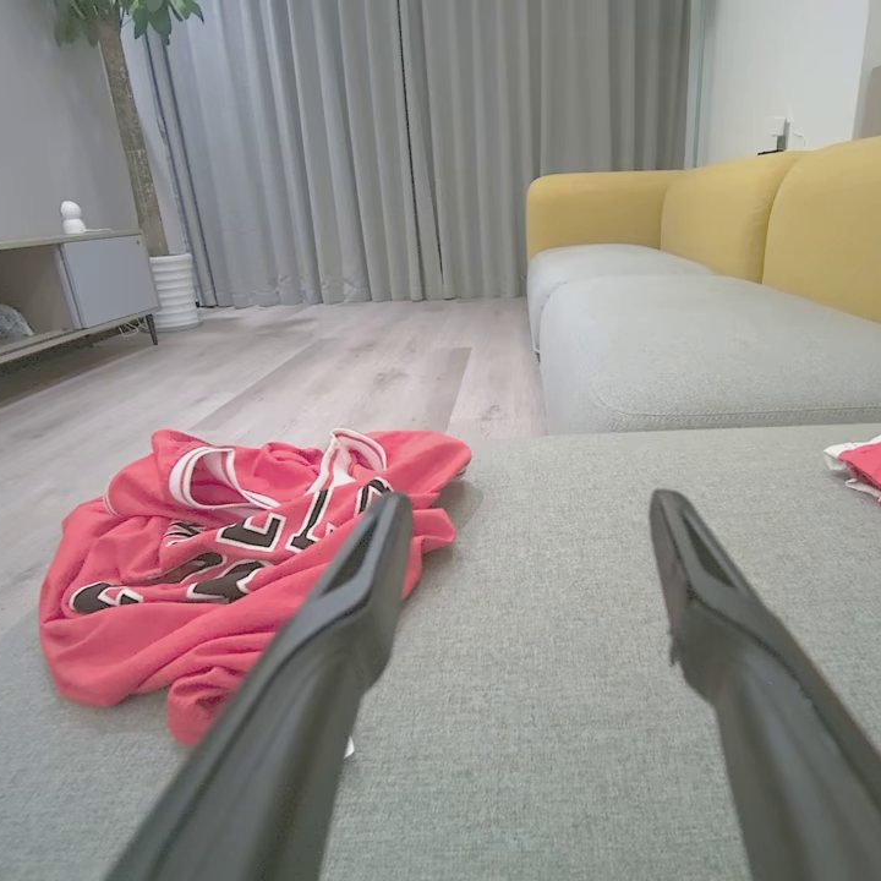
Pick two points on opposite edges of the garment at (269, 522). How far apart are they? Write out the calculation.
Real size ≈ 23.4 cm
Opposite edges: (53, 673), (399, 432)
Size in the image = √((399 − 53)² + (673 − 432)²) = 422 px
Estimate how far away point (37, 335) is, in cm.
216.1
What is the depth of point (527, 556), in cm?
32.2
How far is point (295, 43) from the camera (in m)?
3.168
